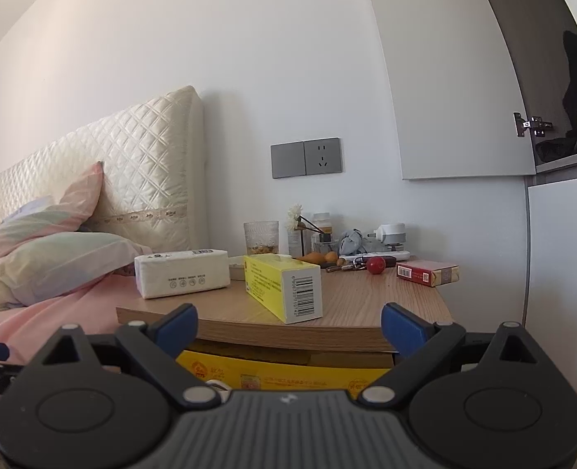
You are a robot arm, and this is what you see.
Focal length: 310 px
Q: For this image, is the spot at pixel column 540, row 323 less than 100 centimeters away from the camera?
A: Yep.
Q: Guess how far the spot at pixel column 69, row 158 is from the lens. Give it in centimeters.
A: 80.7 centimeters.
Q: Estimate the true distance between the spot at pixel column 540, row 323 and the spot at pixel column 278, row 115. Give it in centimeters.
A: 81.2 centimeters.
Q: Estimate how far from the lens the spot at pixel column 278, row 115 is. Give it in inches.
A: 28.7 inches.
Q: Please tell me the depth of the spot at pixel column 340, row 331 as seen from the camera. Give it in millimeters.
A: 258 millimeters.
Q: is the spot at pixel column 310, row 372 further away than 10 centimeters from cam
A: Yep.
